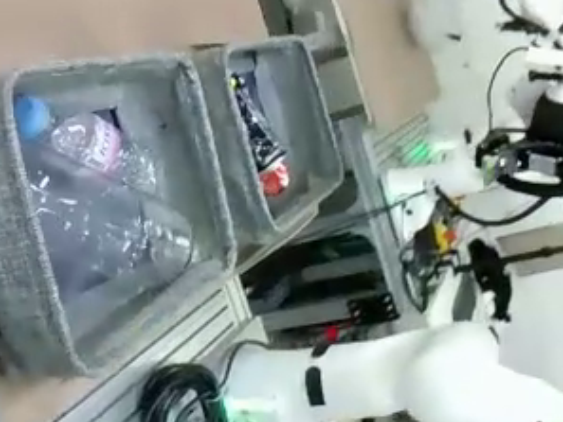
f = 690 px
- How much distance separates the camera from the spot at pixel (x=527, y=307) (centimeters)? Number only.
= 333.7
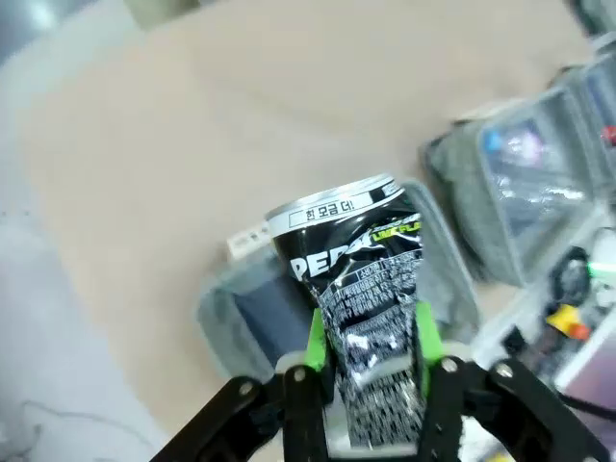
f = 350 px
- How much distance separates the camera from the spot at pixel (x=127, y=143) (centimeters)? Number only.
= 37.5
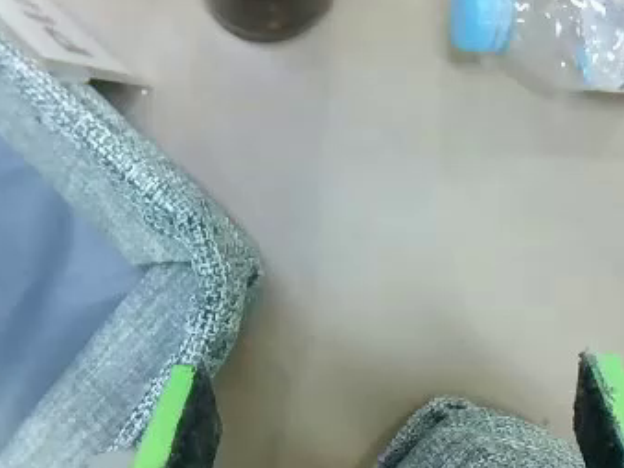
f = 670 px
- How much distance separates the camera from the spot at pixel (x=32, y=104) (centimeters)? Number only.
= 16.7
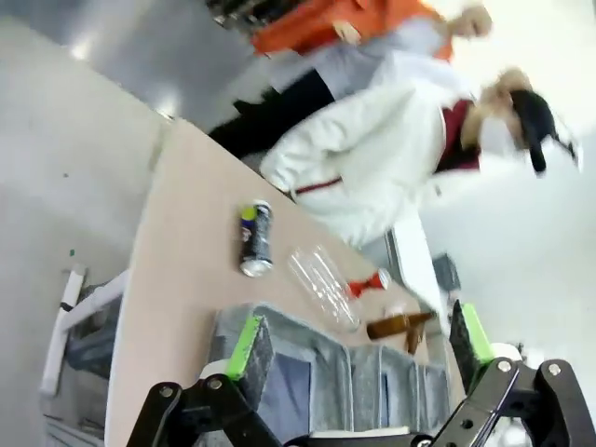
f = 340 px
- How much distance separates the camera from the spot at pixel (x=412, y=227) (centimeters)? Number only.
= 183.0
